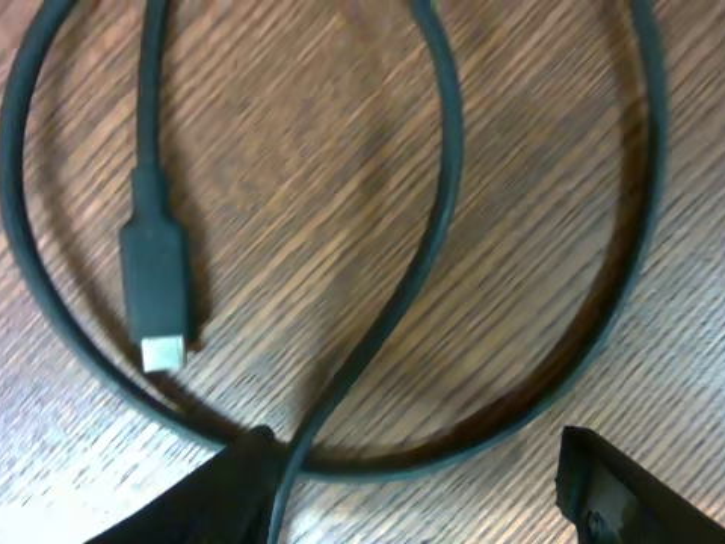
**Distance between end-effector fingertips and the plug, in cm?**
Something like 6.5 centimetres.

